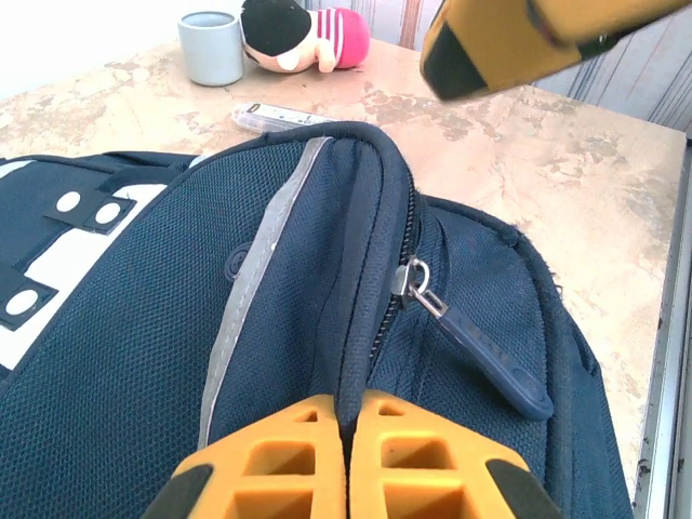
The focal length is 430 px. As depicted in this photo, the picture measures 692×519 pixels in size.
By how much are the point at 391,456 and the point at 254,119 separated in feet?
1.48

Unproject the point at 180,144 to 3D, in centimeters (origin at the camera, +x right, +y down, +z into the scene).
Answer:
(-17.3, -12.3, 45.1)

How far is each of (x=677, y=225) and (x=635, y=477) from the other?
0.919 feet

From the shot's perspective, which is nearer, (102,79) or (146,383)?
(146,383)

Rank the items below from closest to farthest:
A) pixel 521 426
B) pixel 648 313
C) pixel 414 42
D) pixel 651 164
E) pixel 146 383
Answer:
pixel 521 426
pixel 146 383
pixel 648 313
pixel 651 164
pixel 414 42

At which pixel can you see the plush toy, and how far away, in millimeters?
[304,36], 541 millimeters

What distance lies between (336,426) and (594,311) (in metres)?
0.32

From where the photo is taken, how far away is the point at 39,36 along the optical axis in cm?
55.3

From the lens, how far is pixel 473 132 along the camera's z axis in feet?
1.67

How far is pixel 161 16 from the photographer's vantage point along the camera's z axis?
2.253 feet

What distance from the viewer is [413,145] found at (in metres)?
0.48

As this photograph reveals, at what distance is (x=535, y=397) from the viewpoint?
0.10 metres

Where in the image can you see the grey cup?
(213, 45)

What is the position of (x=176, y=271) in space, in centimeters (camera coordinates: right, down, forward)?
(-6.2, 0.5, 15.9)

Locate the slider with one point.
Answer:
[411,279]

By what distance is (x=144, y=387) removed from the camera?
0.14m

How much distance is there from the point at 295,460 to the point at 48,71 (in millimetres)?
706

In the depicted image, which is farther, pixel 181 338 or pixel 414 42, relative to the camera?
pixel 414 42

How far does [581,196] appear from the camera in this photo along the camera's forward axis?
433 mm

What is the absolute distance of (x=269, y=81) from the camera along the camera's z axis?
0.57 m
